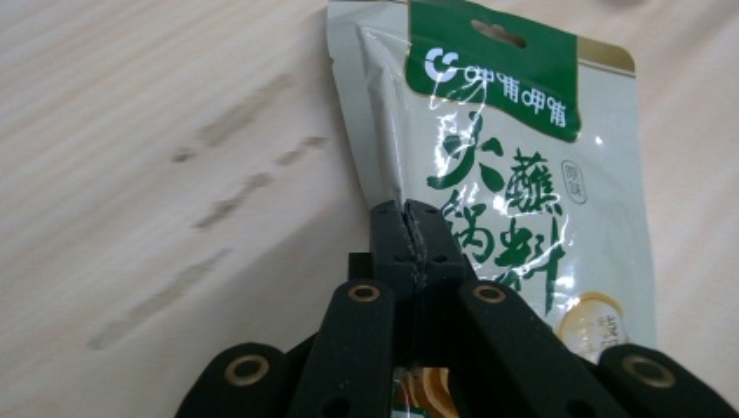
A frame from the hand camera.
I'd like the distance from the camera to the spot at (473, 47). Use millimetres. Leave out the unit. 130
At what distance from the camera does the green packet at (508, 183) appear, in millimetres? Leave out the unit. 118
How far into the scene is the spot at (544, 370), counting from the camera, in millimetres? Leave out the unit. 53
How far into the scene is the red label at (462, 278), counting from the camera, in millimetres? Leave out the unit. not in the image
